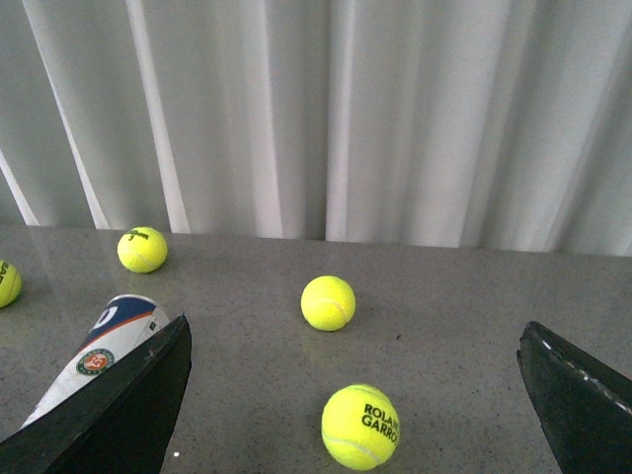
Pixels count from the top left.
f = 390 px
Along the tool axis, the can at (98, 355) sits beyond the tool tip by 171 millimeters.
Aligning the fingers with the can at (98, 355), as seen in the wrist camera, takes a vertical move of 189 millimeters down.
